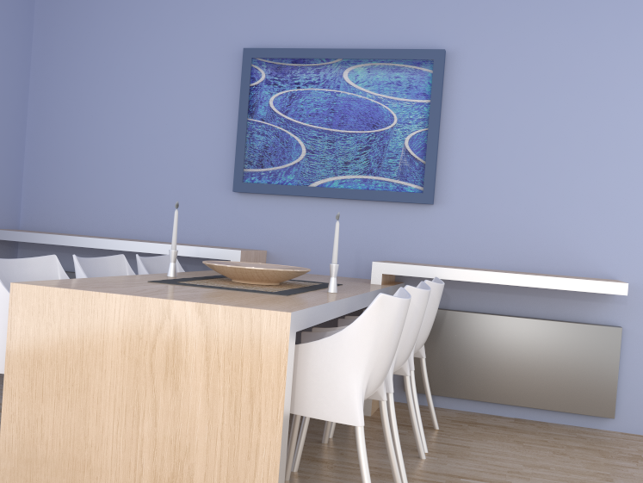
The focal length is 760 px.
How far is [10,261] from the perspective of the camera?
3.01 metres

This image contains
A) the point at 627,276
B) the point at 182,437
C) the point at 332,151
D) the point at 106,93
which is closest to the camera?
the point at 182,437

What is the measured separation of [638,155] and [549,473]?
1.91 m

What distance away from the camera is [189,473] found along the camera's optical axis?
2396 millimetres

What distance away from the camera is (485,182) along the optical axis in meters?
4.47

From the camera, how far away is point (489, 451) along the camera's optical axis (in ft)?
11.9

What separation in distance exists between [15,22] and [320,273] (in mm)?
2654

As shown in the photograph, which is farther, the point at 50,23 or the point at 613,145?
the point at 50,23

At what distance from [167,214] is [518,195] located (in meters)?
2.22

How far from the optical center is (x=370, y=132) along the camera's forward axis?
180 inches

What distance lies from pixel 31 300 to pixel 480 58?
3.00 meters

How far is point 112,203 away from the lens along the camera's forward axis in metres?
5.09

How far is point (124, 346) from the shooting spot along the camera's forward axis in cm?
246

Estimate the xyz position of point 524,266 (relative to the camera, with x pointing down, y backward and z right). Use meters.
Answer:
(0.14, -4.41, 1.16)

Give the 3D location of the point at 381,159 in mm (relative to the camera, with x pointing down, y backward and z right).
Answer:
(-486, -4558, 358)

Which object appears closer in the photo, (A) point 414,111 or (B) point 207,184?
(A) point 414,111

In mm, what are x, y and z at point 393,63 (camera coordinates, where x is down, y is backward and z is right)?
(-1055, -4548, 428)

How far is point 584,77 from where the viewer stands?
4343 mm

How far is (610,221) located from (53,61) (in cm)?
374

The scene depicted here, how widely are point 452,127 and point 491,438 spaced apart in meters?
1.79

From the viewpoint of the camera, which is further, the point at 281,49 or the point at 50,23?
the point at 50,23

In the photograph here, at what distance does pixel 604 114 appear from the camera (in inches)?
170

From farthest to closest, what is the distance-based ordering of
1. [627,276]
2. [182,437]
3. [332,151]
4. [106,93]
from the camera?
[106,93]
[332,151]
[627,276]
[182,437]
